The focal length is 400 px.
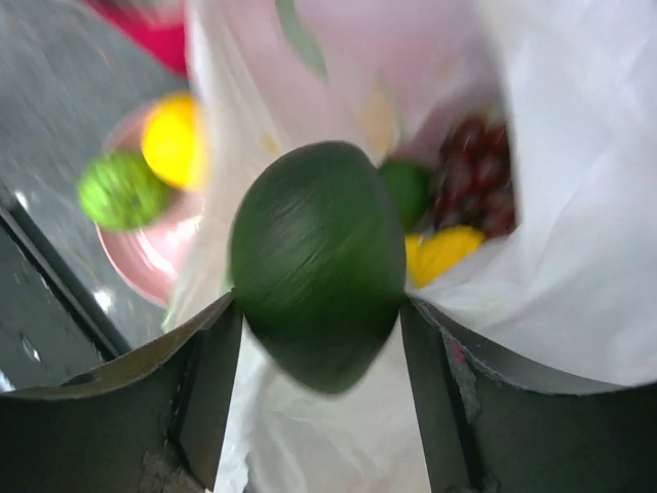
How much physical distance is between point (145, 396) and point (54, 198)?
44.9 centimetres

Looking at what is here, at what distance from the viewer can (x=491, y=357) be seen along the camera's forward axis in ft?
0.28

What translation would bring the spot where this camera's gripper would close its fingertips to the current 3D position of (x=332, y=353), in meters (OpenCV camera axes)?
(0.004, 0.013, -0.021)

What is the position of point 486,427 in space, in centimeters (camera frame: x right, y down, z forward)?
(2.9, 3.3, 7.3)

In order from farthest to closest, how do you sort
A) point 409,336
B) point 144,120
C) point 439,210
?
1. point 144,120
2. point 439,210
3. point 409,336

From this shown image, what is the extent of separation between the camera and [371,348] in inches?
5.23

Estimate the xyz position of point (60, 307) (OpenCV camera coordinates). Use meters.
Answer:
(-0.295, 0.067, 0.440)

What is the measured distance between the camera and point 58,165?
1.387 feet

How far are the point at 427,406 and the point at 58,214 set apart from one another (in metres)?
0.46

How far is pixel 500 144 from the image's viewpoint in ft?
1.01

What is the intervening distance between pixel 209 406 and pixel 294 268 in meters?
0.04

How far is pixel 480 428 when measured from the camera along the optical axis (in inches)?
2.95

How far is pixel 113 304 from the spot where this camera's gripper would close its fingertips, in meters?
0.36

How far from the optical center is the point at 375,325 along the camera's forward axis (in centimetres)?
13.0

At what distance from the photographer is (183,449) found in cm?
8.7

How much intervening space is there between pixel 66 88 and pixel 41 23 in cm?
7.0

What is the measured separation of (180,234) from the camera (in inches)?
15.95

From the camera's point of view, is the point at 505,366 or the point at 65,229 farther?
the point at 65,229

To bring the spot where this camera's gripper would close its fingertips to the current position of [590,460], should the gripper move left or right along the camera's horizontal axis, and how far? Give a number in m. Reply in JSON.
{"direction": "right", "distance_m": 0.035}

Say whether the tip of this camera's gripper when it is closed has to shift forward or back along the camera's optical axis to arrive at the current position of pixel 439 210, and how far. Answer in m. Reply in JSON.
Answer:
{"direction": "forward", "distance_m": 0.169}

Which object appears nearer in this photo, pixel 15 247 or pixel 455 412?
pixel 455 412

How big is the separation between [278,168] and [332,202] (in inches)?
0.92

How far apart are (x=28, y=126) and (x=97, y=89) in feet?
0.30

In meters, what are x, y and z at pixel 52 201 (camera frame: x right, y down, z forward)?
(-0.295, -0.049, 0.428)

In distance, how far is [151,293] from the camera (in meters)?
0.39

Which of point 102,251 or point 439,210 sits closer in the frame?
point 439,210

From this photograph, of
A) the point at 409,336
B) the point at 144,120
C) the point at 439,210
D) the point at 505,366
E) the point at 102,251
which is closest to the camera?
the point at 505,366
